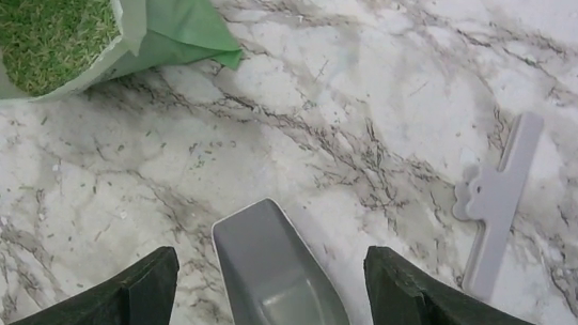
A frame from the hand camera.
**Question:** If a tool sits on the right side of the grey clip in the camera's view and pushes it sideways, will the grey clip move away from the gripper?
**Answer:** no

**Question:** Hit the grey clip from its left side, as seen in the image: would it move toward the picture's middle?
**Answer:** no

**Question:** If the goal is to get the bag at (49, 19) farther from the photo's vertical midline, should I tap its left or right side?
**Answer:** right

